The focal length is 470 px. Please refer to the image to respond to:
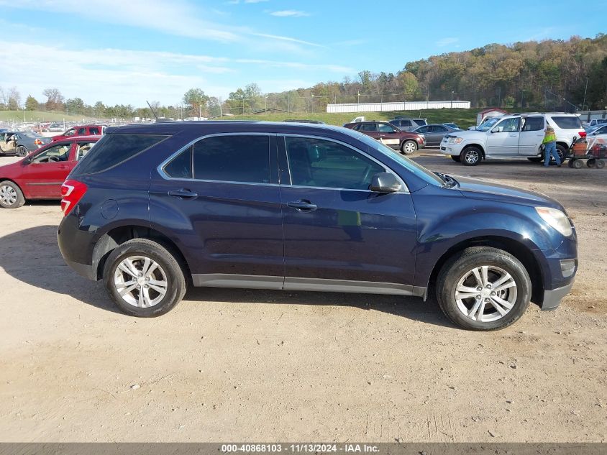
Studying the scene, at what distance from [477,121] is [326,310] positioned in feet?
171

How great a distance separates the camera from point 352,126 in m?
24.1

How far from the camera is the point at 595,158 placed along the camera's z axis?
53.7ft

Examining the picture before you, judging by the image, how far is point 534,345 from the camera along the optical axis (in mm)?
3913

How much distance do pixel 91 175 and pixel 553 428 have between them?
4362mm

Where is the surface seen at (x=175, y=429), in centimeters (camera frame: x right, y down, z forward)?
(-81, 127, 292)

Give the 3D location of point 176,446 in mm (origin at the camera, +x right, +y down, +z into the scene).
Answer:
(-754, 1303, 2764)

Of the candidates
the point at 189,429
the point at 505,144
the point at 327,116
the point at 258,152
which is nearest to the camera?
the point at 189,429

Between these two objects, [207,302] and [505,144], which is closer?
[207,302]

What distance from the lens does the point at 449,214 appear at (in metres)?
4.03

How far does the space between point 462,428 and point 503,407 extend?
0.40 metres

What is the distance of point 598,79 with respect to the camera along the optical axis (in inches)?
2688

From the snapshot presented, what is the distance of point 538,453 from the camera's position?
2.69 meters

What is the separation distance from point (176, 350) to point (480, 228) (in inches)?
109

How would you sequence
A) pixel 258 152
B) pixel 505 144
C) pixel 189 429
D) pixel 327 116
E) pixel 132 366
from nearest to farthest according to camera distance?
pixel 189 429 → pixel 132 366 → pixel 258 152 → pixel 505 144 → pixel 327 116

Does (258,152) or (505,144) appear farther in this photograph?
(505,144)

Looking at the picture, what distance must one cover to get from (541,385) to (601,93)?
80132mm

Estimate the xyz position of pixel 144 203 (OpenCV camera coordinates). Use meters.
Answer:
(-1.48, -0.22, 4.35)

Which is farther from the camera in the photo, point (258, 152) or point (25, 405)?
point (258, 152)

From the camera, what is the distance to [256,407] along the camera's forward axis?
3.14 m

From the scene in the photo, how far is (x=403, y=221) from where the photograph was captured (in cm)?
402

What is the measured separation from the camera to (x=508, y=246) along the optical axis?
4186 millimetres

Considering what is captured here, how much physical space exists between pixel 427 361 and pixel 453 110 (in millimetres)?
70101
